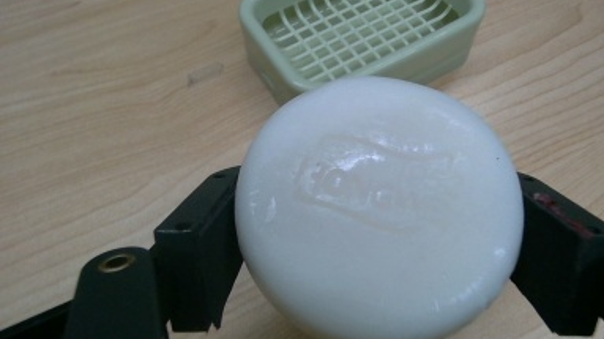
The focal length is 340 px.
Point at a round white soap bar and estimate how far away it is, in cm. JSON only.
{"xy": [379, 201], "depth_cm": 7.0}
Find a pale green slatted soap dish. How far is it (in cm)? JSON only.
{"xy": [330, 30], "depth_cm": 19.2}
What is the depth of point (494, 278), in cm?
6.6
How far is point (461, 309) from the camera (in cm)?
6.4
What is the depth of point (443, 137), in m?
0.07
